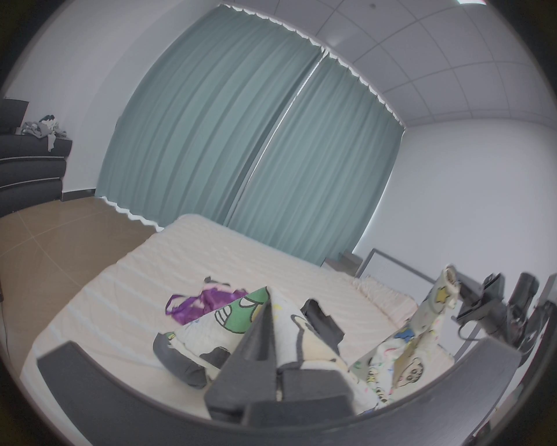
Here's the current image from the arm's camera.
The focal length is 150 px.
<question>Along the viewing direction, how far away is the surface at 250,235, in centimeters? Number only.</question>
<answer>158.6</answer>
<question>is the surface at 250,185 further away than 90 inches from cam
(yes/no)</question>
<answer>no</answer>
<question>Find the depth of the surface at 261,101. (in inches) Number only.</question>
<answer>49.2</answer>
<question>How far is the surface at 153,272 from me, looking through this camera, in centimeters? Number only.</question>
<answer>38.9</answer>
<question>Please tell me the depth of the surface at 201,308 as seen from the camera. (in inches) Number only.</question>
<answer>13.4</answer>
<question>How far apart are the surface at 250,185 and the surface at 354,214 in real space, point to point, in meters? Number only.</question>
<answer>1.383</answer>
